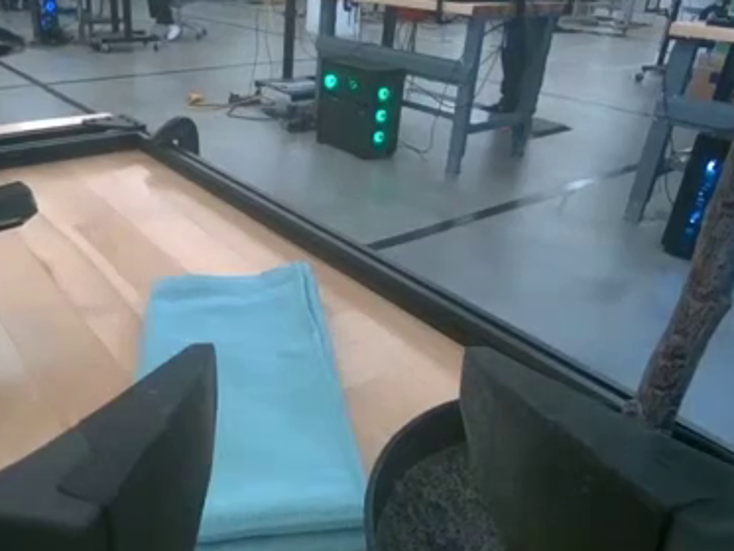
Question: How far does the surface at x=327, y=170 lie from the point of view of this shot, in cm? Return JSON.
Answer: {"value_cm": 333.5}

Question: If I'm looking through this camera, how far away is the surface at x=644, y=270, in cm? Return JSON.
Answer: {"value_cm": 269.0}

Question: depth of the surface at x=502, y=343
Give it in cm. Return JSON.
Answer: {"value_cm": 42.6}

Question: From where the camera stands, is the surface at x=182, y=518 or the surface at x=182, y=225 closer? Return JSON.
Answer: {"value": "surface at x=182, y=518"}

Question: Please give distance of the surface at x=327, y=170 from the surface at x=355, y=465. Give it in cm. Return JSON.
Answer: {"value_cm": 310.7}

